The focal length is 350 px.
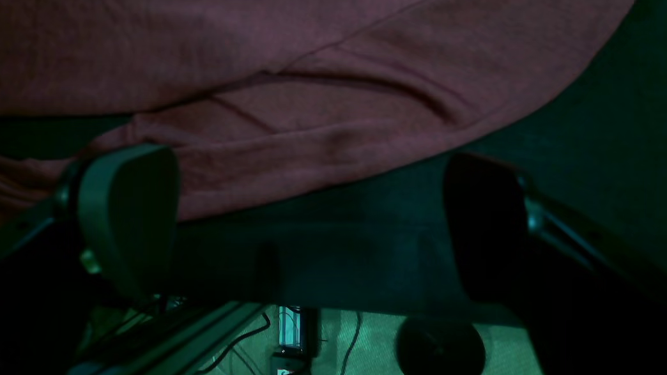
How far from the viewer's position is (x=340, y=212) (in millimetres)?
226

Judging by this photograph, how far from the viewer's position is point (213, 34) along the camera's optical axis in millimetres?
235

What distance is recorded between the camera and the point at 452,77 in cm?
21.6

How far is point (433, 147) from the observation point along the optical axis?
8.58 inches

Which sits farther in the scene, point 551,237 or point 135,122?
point 135,122

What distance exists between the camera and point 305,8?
0.231 metres

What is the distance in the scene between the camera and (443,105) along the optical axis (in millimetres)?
217

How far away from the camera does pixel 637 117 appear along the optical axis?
0.208m

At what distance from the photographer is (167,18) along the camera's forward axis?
24.1 cm

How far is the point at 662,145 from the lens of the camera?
0.206 m

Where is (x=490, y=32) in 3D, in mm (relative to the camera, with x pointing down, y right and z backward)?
(-90, 91, -216)

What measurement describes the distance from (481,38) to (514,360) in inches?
35.30

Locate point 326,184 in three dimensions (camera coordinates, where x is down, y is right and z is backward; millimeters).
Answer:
(-1, -5, -225)

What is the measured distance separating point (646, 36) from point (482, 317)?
18.3cm

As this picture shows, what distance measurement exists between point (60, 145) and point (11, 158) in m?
0.046

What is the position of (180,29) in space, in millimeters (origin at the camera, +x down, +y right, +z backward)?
(-109, -106, -239)

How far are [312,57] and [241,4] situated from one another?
66mm

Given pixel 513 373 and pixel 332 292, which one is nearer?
pixel 332 292

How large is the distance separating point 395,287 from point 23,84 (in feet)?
1.033

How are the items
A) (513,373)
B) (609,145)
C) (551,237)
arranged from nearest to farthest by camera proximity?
(551,237)
(609,145)
(513,373)

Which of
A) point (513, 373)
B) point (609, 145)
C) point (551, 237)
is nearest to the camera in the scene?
point (551, 237)

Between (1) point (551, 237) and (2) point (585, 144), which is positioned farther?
(2) point (585, 144)

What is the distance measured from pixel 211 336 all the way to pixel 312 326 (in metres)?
0.549
